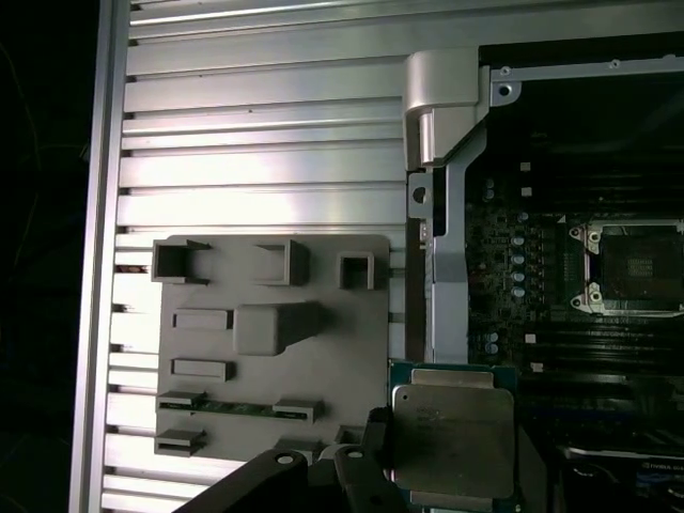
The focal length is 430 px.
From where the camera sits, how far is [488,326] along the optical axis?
0.33 meters

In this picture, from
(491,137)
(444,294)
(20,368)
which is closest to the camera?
(444,294)

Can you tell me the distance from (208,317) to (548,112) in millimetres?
301

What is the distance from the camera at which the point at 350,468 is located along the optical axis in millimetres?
101

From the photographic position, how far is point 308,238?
1.221 ft

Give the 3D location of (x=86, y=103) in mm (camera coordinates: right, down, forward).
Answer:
(-700, -445, 1156)

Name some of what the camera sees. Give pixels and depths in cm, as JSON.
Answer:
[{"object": "green board", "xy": [244, 408], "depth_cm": 35.9}, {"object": "cpu", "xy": [454, 444], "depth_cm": 13.7}]

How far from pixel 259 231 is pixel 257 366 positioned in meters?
0.12

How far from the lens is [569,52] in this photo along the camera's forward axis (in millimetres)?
197

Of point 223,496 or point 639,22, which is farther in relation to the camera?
point 639,22

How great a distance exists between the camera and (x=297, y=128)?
0.38 metres

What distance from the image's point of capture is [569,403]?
12.38 inches

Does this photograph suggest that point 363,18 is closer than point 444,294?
No

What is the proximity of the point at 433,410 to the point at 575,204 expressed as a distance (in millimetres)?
254

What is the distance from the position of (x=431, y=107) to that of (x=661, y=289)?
0.776ft

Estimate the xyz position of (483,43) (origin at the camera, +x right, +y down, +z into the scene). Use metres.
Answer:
(0.122, -0.189, 0.358)

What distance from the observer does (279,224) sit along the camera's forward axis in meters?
0.38

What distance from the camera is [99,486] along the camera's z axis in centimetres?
39.3
